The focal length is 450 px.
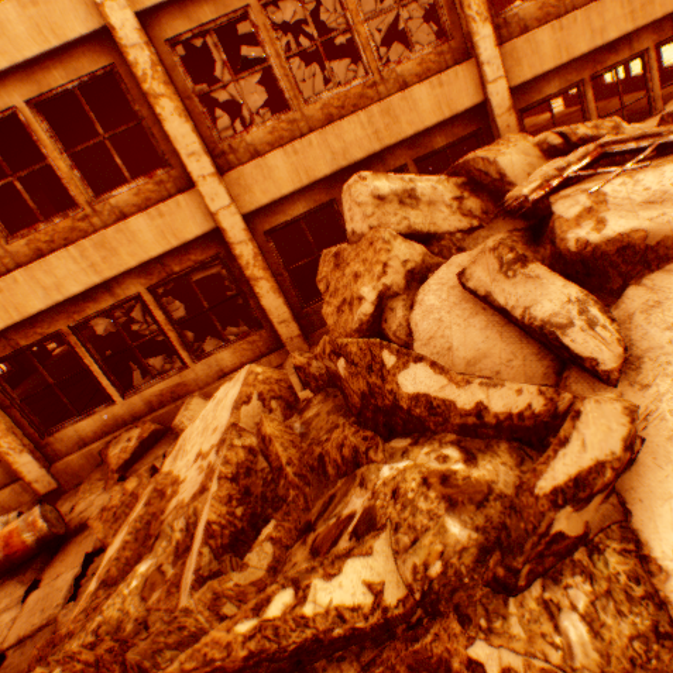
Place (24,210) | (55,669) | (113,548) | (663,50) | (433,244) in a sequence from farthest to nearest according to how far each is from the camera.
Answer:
1. (663,50)
2. (24,210)
3. (433,244)
4. (113,548)
5. (55,669)

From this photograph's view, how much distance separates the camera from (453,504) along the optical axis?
3.01m

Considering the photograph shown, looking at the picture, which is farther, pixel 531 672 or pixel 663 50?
pixel 663 50

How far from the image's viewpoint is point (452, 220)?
637 cm

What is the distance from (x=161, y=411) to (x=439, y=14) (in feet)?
26.9

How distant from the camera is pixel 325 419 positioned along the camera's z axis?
455 cm

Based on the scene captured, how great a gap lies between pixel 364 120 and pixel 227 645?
7.17m

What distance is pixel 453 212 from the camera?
642 centimetres

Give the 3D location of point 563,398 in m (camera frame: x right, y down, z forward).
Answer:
(1.69, 0.46, 3.25)

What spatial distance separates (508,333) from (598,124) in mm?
4209

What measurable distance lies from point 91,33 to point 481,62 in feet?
19.2

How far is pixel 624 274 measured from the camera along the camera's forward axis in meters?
4.22

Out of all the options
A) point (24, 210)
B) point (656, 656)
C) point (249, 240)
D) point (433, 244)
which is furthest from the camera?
point (24, 210)

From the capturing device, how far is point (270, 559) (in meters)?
3.46

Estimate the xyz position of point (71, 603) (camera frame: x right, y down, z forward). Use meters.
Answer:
(-2.91, 2.94, 5.21)

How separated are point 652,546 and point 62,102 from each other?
1170cm

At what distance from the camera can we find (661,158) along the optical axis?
4.62 meters

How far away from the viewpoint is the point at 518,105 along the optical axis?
7.77 m

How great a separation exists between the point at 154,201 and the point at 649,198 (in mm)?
6700

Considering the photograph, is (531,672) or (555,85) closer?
(531,672)

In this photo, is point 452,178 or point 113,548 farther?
point 452,178

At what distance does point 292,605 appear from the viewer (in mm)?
2618

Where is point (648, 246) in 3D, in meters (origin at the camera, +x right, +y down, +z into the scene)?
(2.93, -0.85, 4.06)
